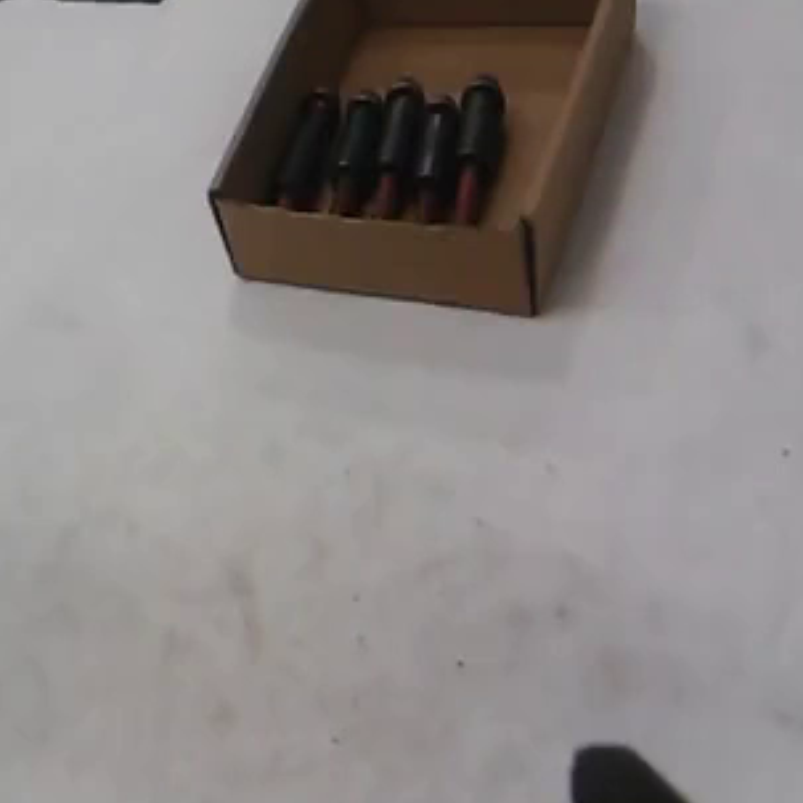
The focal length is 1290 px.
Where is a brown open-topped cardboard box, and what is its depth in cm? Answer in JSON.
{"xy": [364, 247], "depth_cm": 46.6}
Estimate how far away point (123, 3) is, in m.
0.67
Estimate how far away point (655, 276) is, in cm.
44.6
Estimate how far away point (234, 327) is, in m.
0.49
